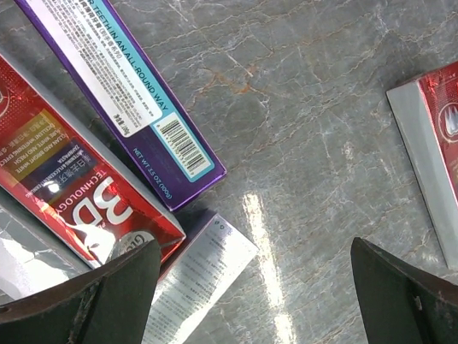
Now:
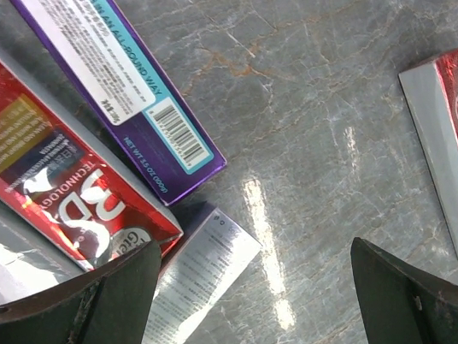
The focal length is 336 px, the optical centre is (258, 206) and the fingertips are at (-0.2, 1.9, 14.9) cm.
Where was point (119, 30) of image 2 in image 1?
[131, 52]
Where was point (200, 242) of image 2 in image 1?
[201, 245]
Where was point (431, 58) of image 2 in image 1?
[415, 77]
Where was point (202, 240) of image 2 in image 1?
[204, 243]
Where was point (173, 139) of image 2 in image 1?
[178, 150]
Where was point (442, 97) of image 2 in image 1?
[425, 112]
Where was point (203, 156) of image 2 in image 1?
[205, 165]
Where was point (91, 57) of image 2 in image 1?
[106, 77]
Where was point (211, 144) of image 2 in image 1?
[212, 154]
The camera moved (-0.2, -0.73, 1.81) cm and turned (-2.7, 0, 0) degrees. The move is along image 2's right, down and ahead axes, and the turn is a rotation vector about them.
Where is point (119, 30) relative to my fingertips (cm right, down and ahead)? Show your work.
Match in image 1: (131, 52)
Lens distortion: small
Corrected for the turn = (131, 52) rotated by (2.7, 0, 0) degrees = (128, 32)
Parallax in x = 128 - 119 = 9 px, too small to triangulate
Depth ≈ 19.1 cm
Right of the camera = (x - centre x) * depth / focal length = (119 - 258) * 19.1 / 336 = -7.9 cm
Down from the camera = (y - centre y) * depth / focal length = (30 - 206) * 19.1 / 336 = -10.0 cm
Offset = (right, down, depth) - fingertips = (-7.9, -10.0, 19.1) - (-0.2, 1.9, 14.9) = (-7.7, -11.9, 4.2) cm
Would closing now pinch that exact spot? no
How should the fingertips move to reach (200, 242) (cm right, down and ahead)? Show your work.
Match in image 1: (201, 245)
Lens distortion: small
Corrected for the turn = (201, 245) rotated by (2.7, 0, 0) degrees = (201, 229)
Parallax in y = 229 - 242 = -13 px
Pixels from centre = 229 - 206 = 23 px
Depth = (focal length * move down - pixels from centre * move ahead) / parallax = (336 * (-0.73) - 23 * 1.81) / (-13) = (-245.28 - 41.63) / (-13) = -286.91 / (-13) = 22.1 cm
Right of the camera = (x - centre x) * depth / focal length = (200 - 258) * 22.1 / 336 = -3.8 cm
Down from the camera = (y - centre y) * depth / focal length = (242 - 206) * 22.1 / 336 = 2.4 cm
Offset = (right, down, depth) - fingertips = (-3.8, 2.4, 22.1) - (-0.2, 1.9, 14.9) = (-3.6, 0.5, 7.2) cm
Would closing now pinch that exact spot? no
